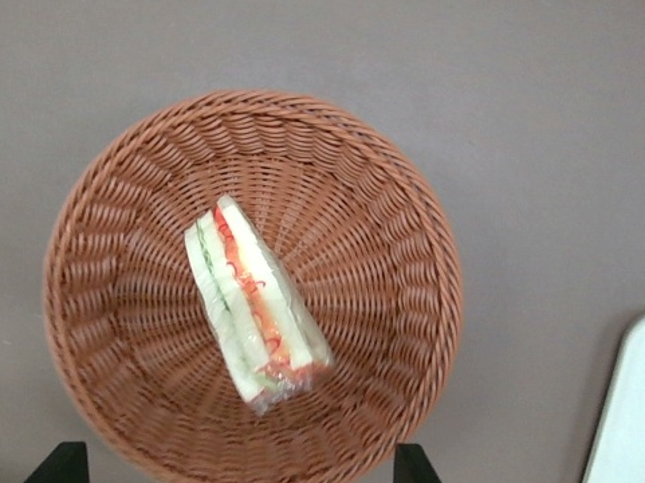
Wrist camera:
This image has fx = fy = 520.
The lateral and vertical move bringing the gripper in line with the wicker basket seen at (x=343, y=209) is 0.059 m to the right and 0.069 m up.
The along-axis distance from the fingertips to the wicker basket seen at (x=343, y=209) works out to 0.243 m.
